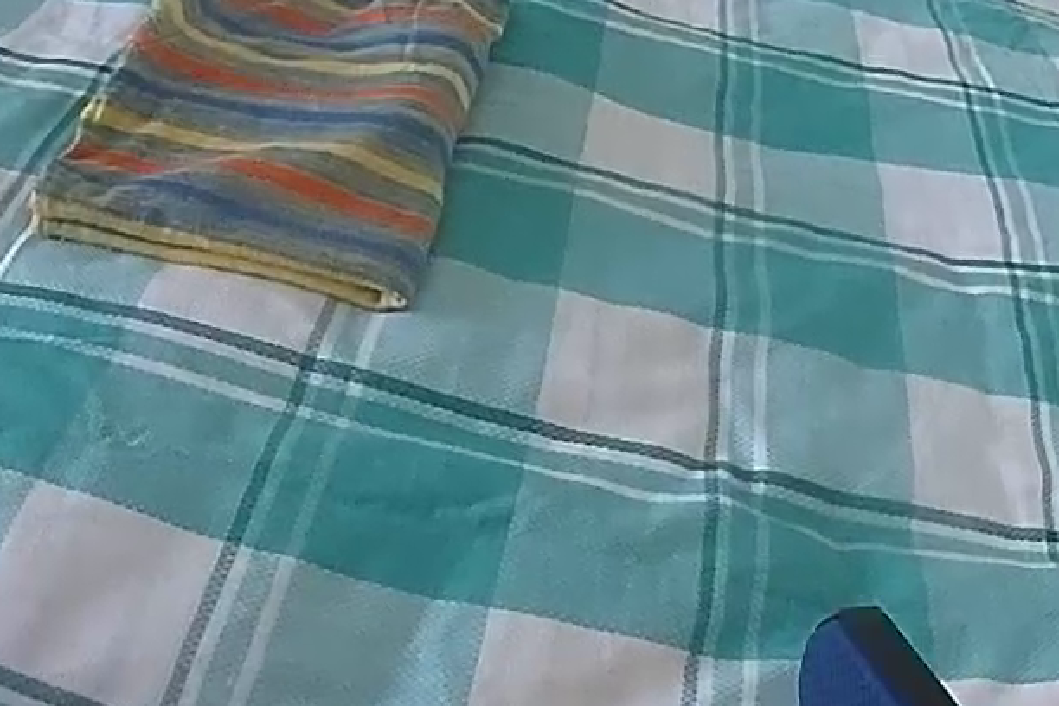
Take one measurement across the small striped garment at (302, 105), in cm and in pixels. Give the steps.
True size ≈ 18.2 cm
Edges: (117, 64), (455, 140)
Apparent size = sqrt((455 - 117)^2 + (140 - 64)^2) = 346 px
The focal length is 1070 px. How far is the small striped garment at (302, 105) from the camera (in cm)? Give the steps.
Depth = focal length * true size / apparent size = 1070 * 18.2 / 346 = 56.3 cm
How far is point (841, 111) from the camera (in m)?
0.605
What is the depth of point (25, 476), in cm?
39.0
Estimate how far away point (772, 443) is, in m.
0.434
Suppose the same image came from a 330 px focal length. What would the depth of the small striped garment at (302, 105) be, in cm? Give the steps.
Depth = focal length * true size / apparent size = 330 * 18.2 / 346 = 17.4 cm
